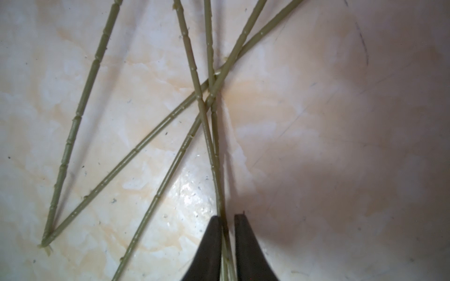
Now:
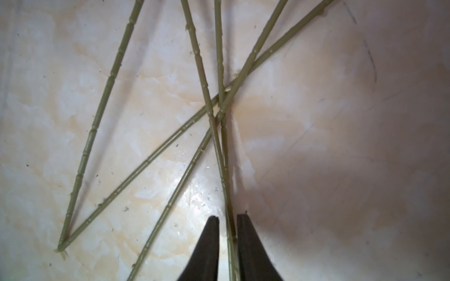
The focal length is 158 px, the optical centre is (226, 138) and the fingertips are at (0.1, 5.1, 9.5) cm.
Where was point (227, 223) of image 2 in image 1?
[218, 213]
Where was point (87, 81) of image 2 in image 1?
[71, 68]
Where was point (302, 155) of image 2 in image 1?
[294, 140]
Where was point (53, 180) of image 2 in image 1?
[36, 172]
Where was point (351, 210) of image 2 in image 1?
[343, 196]
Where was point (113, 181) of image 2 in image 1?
[99, 172]
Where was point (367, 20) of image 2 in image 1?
[359, 3]
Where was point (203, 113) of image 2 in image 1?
[193, 99]
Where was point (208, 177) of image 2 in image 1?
[199, 166]
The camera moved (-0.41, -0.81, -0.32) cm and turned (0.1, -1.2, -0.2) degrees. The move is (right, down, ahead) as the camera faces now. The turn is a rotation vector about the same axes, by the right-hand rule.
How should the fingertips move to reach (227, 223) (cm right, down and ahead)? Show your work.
Same point in image 1: (218, 213)
Lens distortion: small, but non-square pixels can throw off triangulation
Estimated depth ~ 10.7 cm
Right of the camera ~ 0.1 cm
Down from the camera ~ 5.4 cm
From the fingertips = (right, down, depth) - fingertips = (0.1, 5.4, 10.7) - (0.1, 5.1, 9.5) = (0.0, 0.3, 1.2) cm
If I closed now, would that point be between the fingertips? maybe
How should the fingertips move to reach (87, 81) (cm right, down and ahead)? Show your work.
Same point in image 1: (71, 68)
Lens distortion: small
Corrected for the turn = (71, 68) rotated by (-0.1, 1.2, 0.2) degrees = (78, 69)
Disparity in y = 69 - 81 = -12 px
Pixels from centre = 69 - 138 = -69 px
Depth = (focal length * move down - pixels from centre * move ahead) / disparity = (158 * (-0.81) - (-69) * (-0.32)) / (-12) = (-127.98 - 22.08) / (-12) = -150.06 / (-12) = 12.5 cm
Right of the camera ~ -11.1 cm
Down from the camera ~ -4.2 cm
From the fingertips = (right, down, depth) - fingertips = (-11.1, -4.2, 12.5) - (0.1, 5.1, 9.5) = (-11.2, -9.3, 3.0) cm
If I closed now, would that point be between the fingertips? no
